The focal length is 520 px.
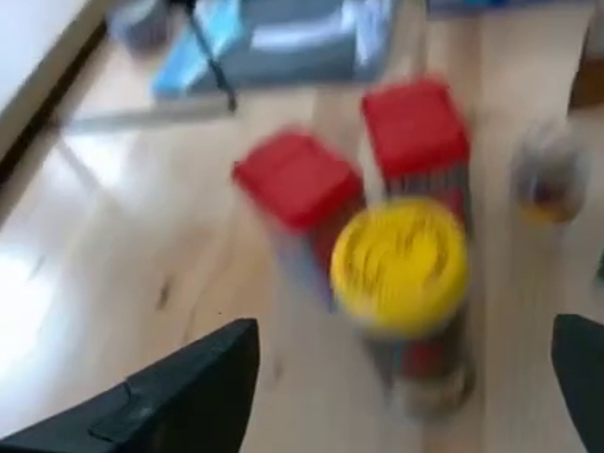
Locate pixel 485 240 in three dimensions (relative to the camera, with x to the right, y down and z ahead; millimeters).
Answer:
(109, 8, 298)

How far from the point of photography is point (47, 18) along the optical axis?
29.3cm

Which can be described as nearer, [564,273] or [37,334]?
[564,273]

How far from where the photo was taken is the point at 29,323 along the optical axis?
14.32 inches

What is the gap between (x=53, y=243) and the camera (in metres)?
0.409

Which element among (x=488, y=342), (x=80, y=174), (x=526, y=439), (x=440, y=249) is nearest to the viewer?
(x=440, y=249)

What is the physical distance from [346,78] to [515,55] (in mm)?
135

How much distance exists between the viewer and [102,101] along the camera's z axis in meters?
0.521

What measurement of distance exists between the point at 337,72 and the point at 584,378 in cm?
38.1

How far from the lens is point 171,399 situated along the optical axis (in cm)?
7.0

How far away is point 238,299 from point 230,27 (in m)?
0.318

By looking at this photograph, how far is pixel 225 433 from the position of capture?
8.8 centimetres

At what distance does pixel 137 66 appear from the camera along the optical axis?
0.545 m

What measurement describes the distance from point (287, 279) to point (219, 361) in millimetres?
239

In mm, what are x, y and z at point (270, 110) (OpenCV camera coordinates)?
(-25, -96, 438)

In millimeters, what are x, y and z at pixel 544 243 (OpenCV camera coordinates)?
(140, 9, 285)

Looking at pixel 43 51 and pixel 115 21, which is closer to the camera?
pixel 43 51

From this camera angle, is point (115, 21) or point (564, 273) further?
point (115, 21)

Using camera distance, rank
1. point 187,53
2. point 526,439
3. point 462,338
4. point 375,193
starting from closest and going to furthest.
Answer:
point 462,338
point 526,439
point 375,193
point 187,53

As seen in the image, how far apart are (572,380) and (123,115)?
1.563 feet

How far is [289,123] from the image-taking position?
0.420 metres

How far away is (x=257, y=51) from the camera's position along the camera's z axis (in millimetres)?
488

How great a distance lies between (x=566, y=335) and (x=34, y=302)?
1.207ft
